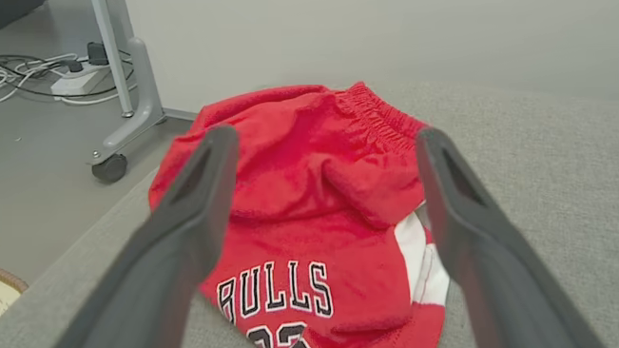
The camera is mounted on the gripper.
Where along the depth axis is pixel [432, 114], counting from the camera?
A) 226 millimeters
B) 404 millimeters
B
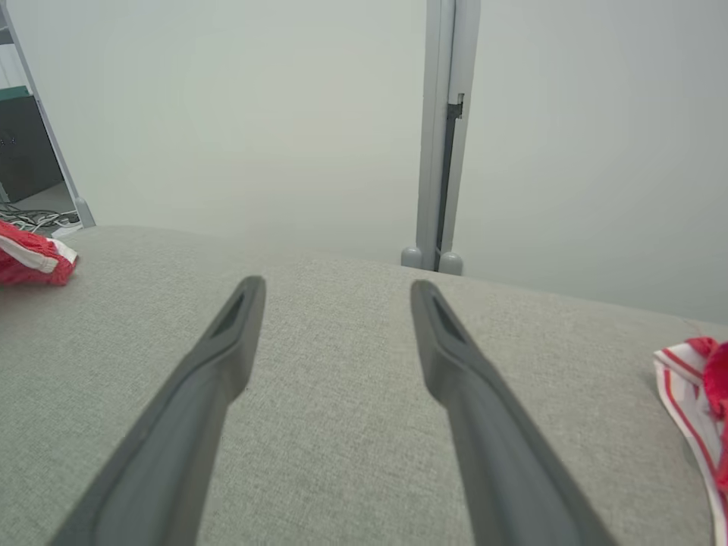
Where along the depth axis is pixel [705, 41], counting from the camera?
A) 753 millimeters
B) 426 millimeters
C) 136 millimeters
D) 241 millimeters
B
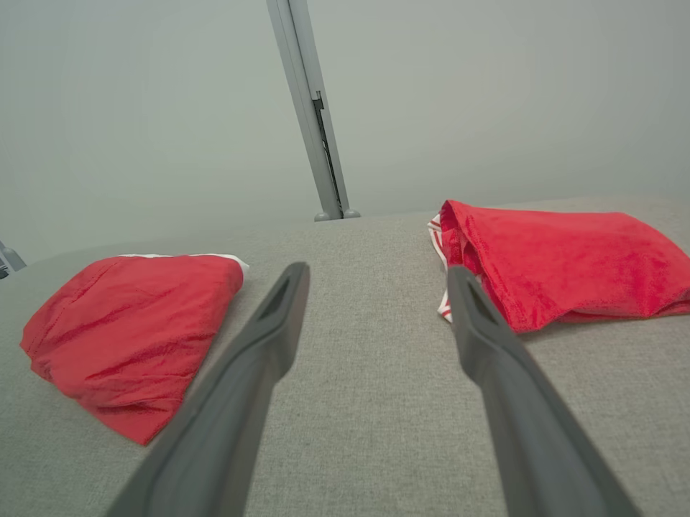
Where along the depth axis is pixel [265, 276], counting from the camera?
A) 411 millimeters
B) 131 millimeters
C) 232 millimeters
A
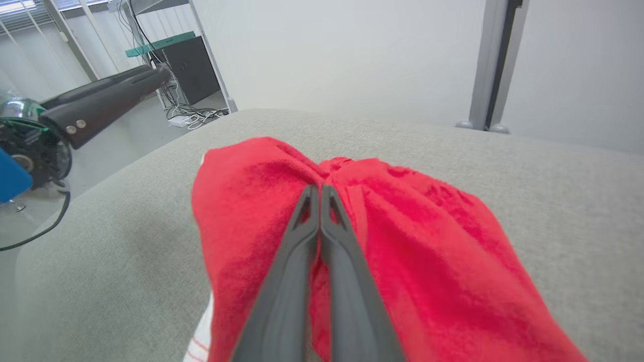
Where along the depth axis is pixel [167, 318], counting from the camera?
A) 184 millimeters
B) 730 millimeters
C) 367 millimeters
A
